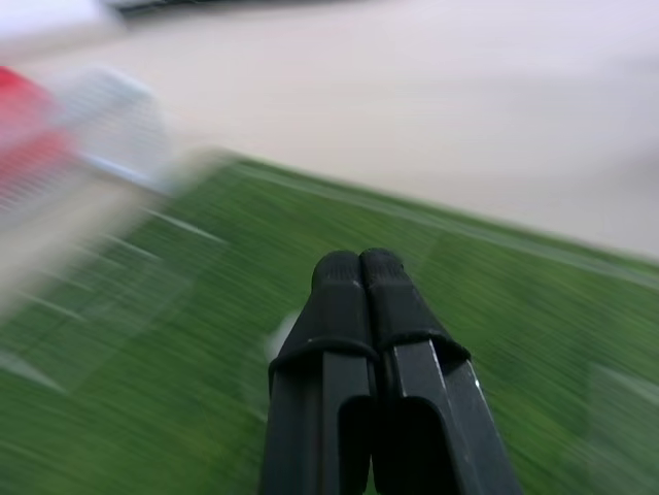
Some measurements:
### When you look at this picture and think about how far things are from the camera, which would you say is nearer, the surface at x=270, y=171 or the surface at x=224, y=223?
The surface at x=224, y=223 is closer.

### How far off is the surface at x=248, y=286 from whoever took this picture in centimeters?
Close to 16.1 cm.

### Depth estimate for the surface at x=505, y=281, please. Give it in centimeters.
Roughly 15.3 cm from the viewpoint.

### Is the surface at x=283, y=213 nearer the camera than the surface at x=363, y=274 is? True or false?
False.

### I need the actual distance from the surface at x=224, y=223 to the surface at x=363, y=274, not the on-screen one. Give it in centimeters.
Approximately 12.3 cm.

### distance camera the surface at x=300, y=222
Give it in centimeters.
19.1 cm from the camera.

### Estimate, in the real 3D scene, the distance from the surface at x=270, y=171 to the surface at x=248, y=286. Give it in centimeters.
Around 8.8 cm.

